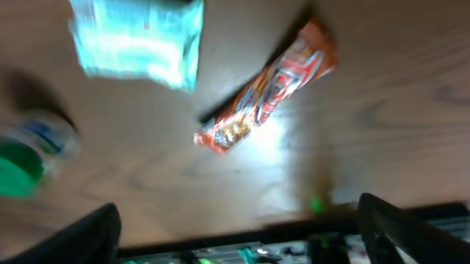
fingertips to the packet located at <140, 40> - Left 8.1cm, up 5.8cm, forward 14.8cm.
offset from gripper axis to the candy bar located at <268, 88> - Right 3.3cm, up 1.3cm.
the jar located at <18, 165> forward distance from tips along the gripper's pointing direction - 12.7cm.
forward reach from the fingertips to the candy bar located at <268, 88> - 15.6cm.
